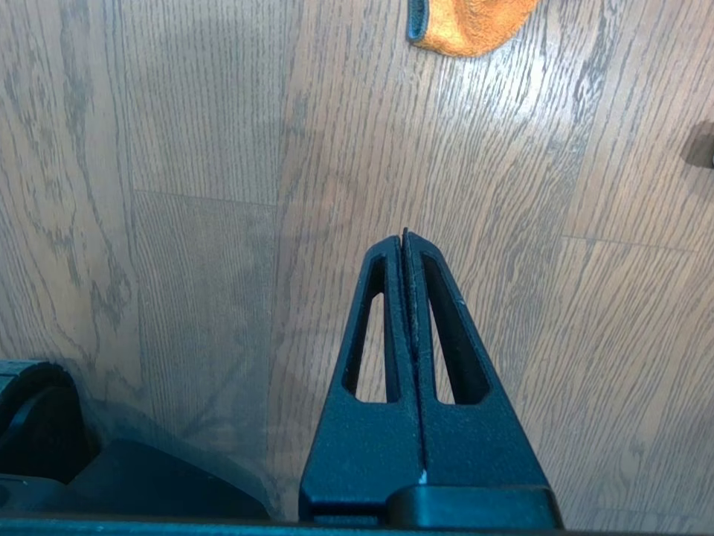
Question: Depth comparison between pixel (509,208) and pixel (122,418): which is farther? Answer in a sentence.
Answer: It's pixel (122,418).

Question: What distance separates pixel (56,101) from the camera? Tell me briefly.
Answer: About 39.4 cm.

Question: Give me the depth of pixel (308,212). Tell me briefly.
Answer: 42.4 cm from the camera.

Question: closest to cam between pixel (674,441) and pixel (164,66)? Answer in a sentence.
Answer: Pixel (164,66) is closer.

Question: What's the camera depth reading for pixel (117,452)? Answer in a sentence.
Answer: It's roughly 45.2 cm from the lens.

